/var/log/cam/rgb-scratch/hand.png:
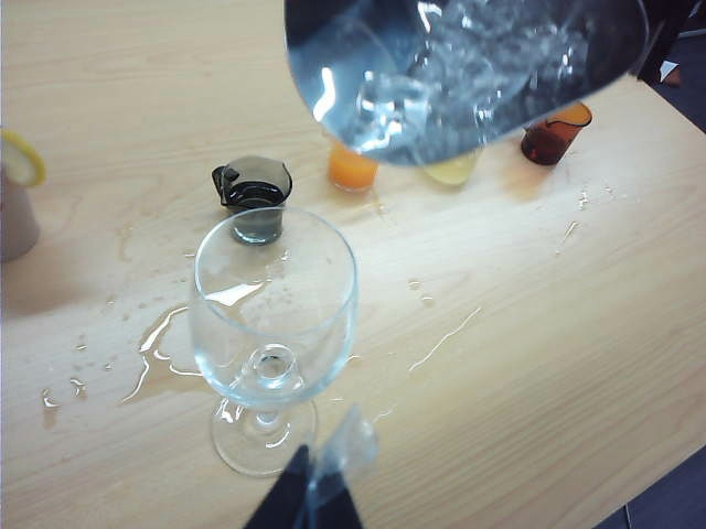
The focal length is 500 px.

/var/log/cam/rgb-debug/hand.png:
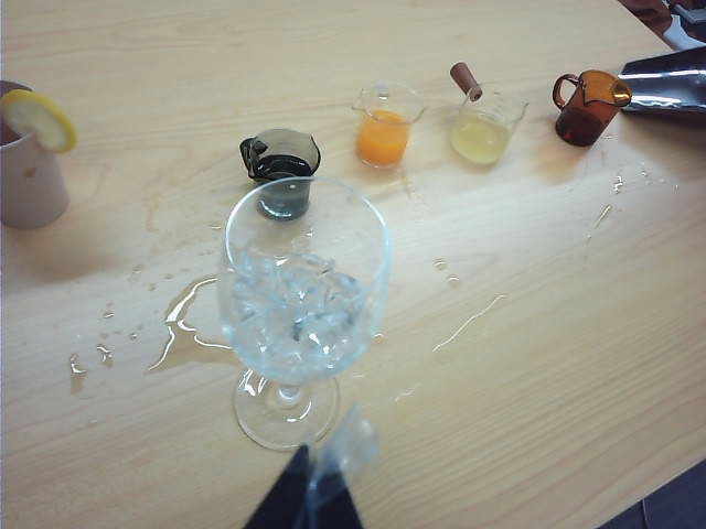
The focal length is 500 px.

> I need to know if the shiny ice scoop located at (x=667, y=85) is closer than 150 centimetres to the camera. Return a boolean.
true
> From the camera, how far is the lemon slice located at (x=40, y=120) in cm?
It's 33.1 centimetres away.
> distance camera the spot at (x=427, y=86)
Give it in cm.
Approximately 58.7 centimetres.
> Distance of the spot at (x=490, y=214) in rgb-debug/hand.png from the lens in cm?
Close to 49.5 centimetres.
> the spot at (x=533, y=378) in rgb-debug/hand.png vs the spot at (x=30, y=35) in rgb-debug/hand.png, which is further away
The spot at (x=30, y=35) in rgb-debug/hand.png sits farther back.
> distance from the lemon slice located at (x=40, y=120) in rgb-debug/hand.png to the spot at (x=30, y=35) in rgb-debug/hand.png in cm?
Best guess: 27.6 centimetres.
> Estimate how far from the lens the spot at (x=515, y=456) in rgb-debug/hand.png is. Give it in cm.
Close to 36.8 centimetres.
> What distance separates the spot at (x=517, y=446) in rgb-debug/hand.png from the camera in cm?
The depth is 37.2 centimetres.
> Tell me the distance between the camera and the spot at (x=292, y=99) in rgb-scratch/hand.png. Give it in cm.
Around 57.9 centimetres.
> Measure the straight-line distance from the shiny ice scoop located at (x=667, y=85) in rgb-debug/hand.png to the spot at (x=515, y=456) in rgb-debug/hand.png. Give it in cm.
Roughly 51.5 centimetres.
